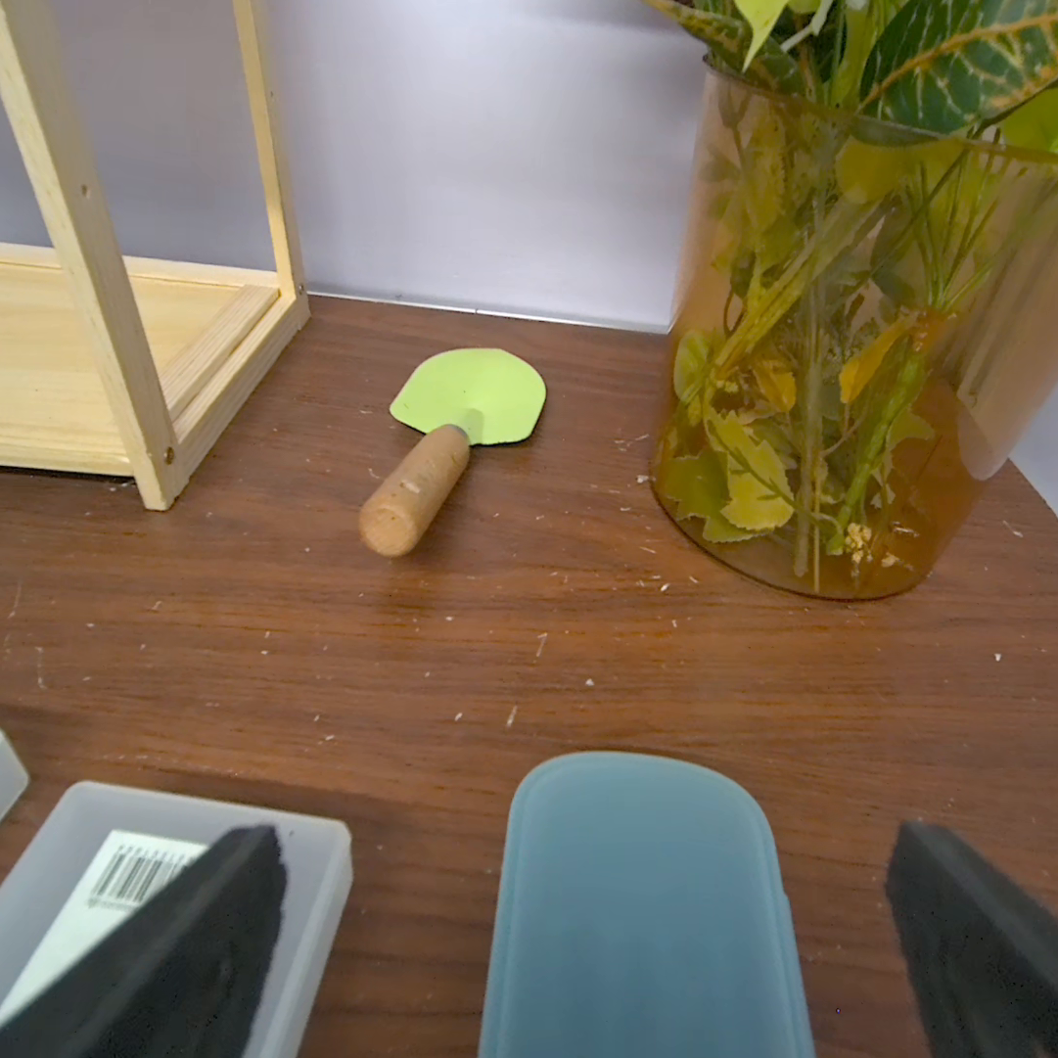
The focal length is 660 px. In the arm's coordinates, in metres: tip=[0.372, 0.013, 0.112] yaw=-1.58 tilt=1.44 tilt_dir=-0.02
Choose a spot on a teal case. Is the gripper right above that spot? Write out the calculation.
Teal case: pixel (639, 918)
Spot straight below the gripper: below the image
Offset right in the image ≈ 0.024 m
Offset up in the image ≈ 0.031 m
Image right, in the arm's axes = (cos(yaw), sin(yaw)) = (cos(-1.58), sin(-1.58)) = (-0.009, -1.000)
Image up, in the arm's axes = (-sin(yaw), cos(yaw)) = (1.000, -0.009)
Move = offset right × image right + offset up × image up = 0.024 × (-0.009, -1.000) + 0.031 × (1.000, -0.009) = (0.031, -0.024) m
Target = tip + move = (0.372, 0.013) + (0.031, -0.024) = (0.403, -0.011) m
Length of the move = √(0.031² + (-0.024)²) = 0.039 m
Lined up (within 0.02 m)? 0.039 ≥ 0.02, so no
